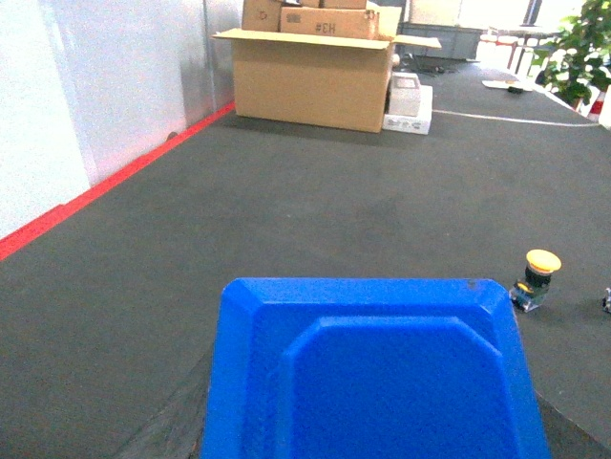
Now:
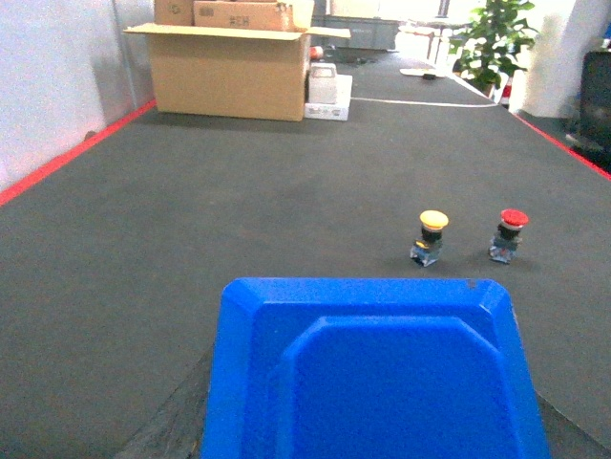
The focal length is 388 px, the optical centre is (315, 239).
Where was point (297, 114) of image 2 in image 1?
[376, 125]
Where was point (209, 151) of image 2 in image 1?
[285, 159]
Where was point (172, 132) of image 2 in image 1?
[249, 137]
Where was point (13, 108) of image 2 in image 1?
[108, 108]
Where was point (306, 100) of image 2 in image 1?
[386, 111]
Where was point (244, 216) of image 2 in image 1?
[322, 233]
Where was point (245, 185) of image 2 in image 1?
[322, 198]
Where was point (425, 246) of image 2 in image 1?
[529, 289]
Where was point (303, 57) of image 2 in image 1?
[387, 67]
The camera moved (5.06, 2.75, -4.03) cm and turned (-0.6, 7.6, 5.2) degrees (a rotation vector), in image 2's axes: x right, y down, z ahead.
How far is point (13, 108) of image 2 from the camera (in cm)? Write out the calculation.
In image 1: (108, 108)
Lens distortion: small
Without the rotation = (108, 108) rotated by (0.6, -7.6, -5.2) degrees = (23, 115)
Disparity in x = 23 - 13 = 10 px
Pixels from centre = 23 - 315 = -292 px
Depth = (focal length * move right - pixels from centre * move ahead) / disparity = (388 * 5.06 - (-292) * (-4.03)) / 10 = (1963.28 - 1176.76) / 10 = 786.52 / 10 = 78.7 cm
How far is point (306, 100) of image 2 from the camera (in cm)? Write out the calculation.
In image 1: (386, 111)
Lens distortion: small
Without the rotation = (386, 111) rotated by (0.6, -7.6, -5.2) degrees = (322, 105)
Disparity in x = 322 - 306 = 16 px
Pixels from centre = 322 - 315 = 7 px
Depth = (focal length * move right - pixels from centre * move ahead) / disparity = (388 * 5.06 - 7 * (-4.03)) / 16 = (1963.28 - (-28.21)) / 16 = 1991.49 / 16 = 124.5 cm
